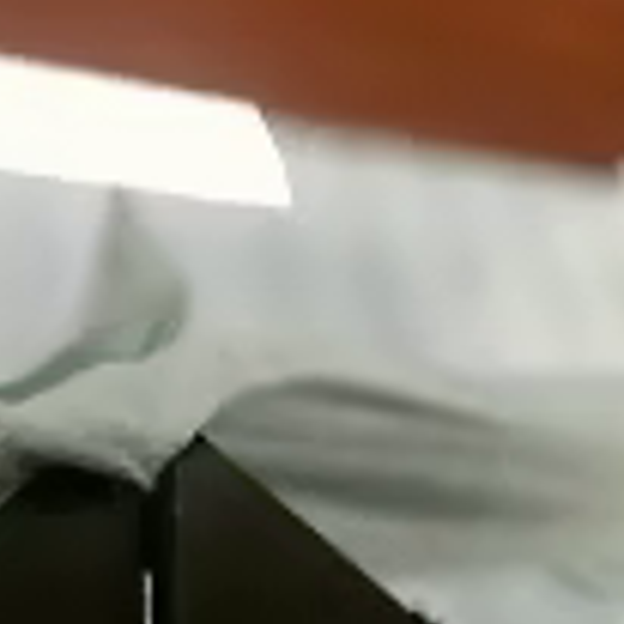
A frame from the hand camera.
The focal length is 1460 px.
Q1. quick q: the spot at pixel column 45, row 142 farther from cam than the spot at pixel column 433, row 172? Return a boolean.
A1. false

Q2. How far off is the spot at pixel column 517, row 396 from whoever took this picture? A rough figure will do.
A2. 0.89 meters

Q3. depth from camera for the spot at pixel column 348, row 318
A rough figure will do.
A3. 0.82 meters

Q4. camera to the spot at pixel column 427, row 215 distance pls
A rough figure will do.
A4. 0.91 meters

